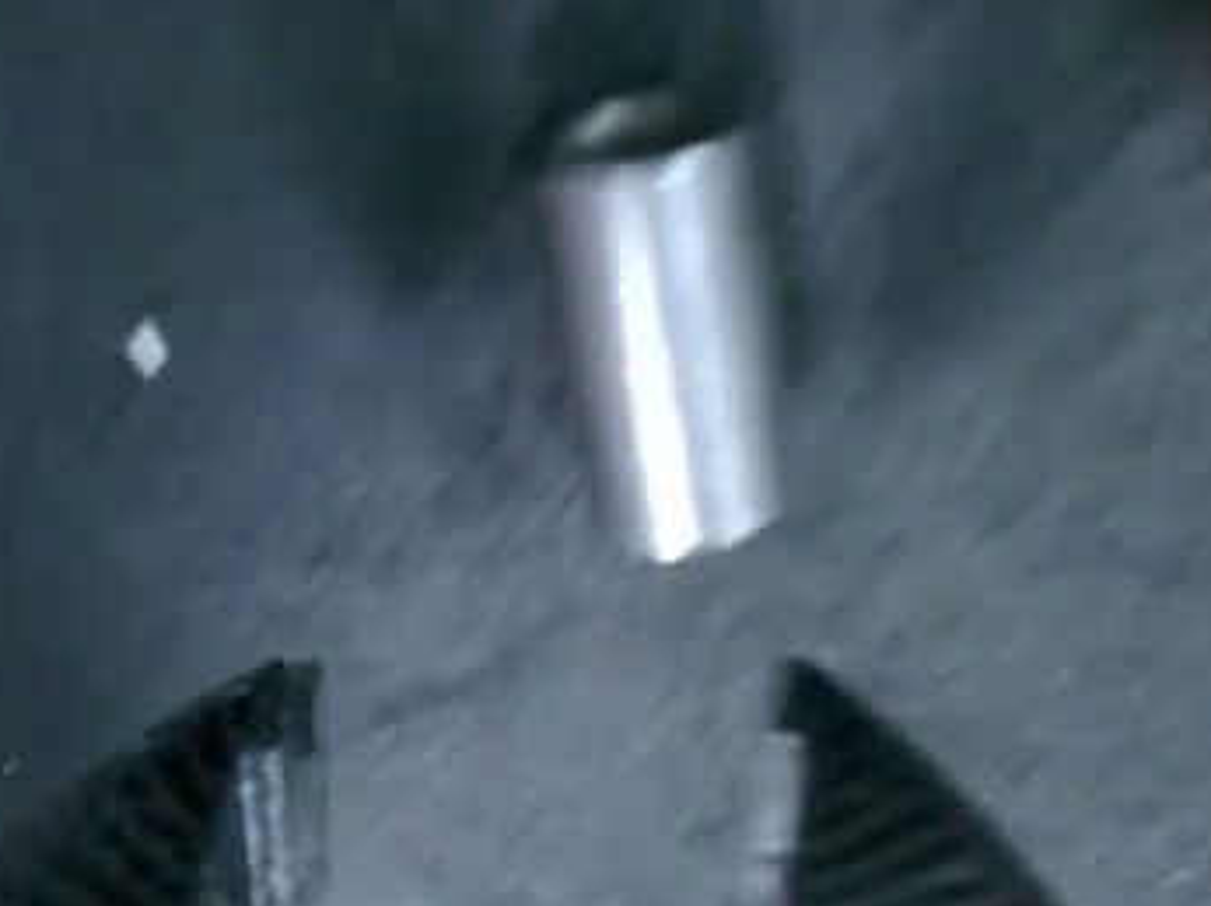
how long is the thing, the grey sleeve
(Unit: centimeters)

3.8 cm

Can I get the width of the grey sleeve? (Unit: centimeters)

1.7 cm

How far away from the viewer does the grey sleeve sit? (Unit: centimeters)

12.4 cm

